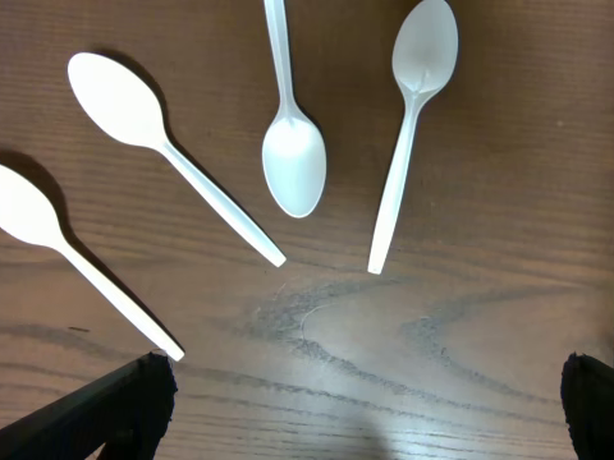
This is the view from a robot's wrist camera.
fingertips to the spoon at (117, 97) along approach axis (metres): 0.183
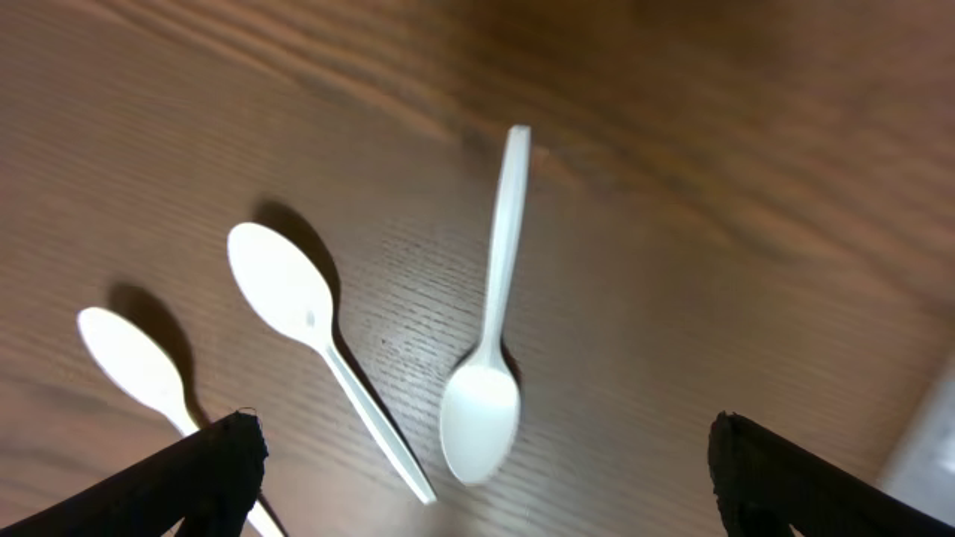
fingertips to the spoon at (482, 397) along approach axis (metres): 0.111
